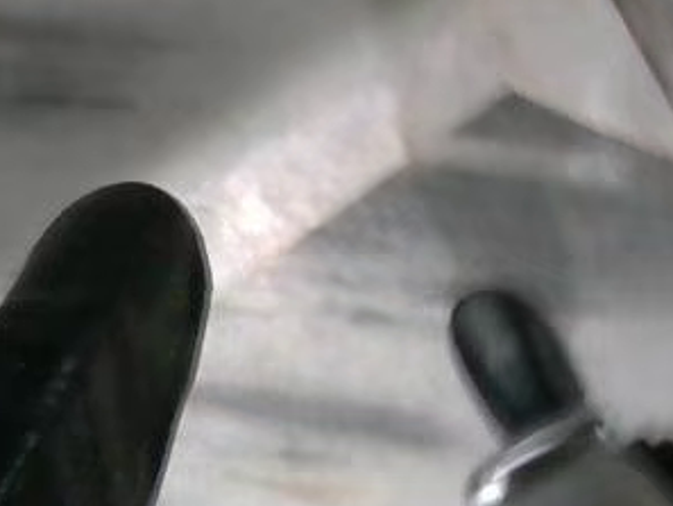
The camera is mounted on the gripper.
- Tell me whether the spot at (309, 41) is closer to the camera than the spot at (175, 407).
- no
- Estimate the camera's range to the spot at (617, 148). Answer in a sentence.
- The picture puts the spot at (617, 148) at a depth of 646 mm.
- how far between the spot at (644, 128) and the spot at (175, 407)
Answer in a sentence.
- A string stretched from the spot at (644, 128) to the spot at (175, 407) would measure 606 mm.
